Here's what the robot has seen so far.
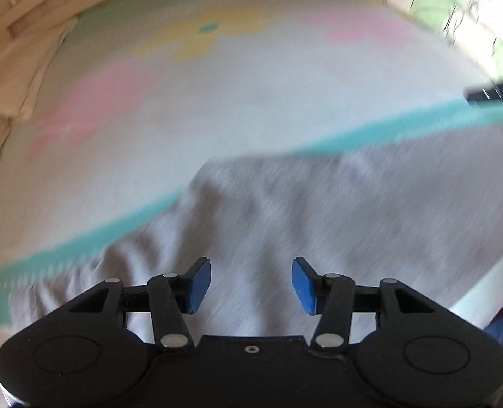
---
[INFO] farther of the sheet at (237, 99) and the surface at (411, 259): sheet at (237, 99)
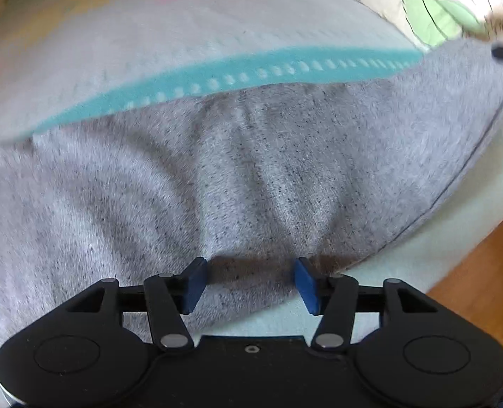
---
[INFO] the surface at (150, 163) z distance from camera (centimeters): 18
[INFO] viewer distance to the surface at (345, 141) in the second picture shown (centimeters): 19
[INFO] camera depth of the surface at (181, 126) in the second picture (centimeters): 19
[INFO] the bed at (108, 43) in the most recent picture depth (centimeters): 23
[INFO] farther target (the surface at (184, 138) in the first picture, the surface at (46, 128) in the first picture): surface at (46, 128) in the first picture
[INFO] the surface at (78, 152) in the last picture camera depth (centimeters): 18
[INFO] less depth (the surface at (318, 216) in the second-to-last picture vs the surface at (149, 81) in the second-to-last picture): surface at (318, 216) in the second-to-last picture
